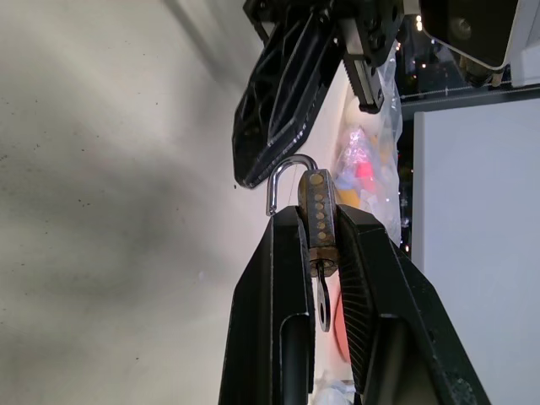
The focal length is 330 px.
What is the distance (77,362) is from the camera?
0.425 feet

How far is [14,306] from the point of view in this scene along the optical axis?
0.11 meters

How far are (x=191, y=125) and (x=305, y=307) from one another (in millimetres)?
143

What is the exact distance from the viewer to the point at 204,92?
19.0cm

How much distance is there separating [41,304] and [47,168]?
4.8 centimetres

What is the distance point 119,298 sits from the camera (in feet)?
0.47

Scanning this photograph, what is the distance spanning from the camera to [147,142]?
0.511 feet

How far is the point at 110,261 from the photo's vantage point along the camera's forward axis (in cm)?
13.9

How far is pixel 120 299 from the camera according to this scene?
0.473 feet

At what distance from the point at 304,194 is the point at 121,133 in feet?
0.30

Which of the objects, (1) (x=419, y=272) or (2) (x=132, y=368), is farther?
(2) (x=132, y=368)

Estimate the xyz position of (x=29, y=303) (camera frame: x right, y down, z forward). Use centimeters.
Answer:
(-8.2, 3.5, 11.3)

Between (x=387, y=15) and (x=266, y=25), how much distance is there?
5.0 cm

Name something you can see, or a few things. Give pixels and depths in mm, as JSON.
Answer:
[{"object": "small golden-yellow brass padlock", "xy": [318, 221], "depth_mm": 89}]

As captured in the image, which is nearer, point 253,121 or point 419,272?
point 419,272

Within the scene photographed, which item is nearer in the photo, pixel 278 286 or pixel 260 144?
pixel 278 286

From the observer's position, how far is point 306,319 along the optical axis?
0.06 metres

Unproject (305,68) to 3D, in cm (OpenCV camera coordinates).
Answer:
(1.4, -4.7, 11.6)
